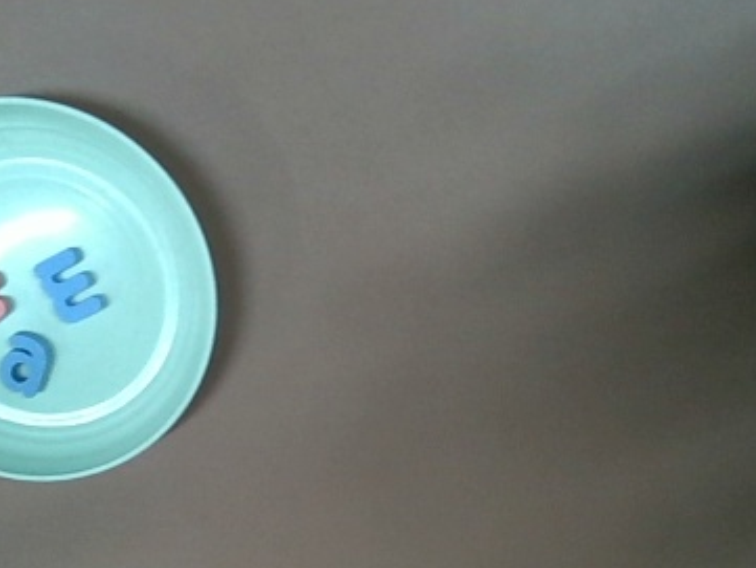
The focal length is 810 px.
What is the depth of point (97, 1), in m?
0.399
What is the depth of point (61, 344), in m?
0.442
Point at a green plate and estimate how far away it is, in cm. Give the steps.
Pixel: (24, 269)
Endpoints: (25, 99), (25, 478)
Size in pixels = 478 - 99 = 379 px
Actual size ≈ 20.0 cm
Depth = focal length · actual size / size in pixels = 810 · 20.0 / 379 = 42.7 cm
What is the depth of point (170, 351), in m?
0.432
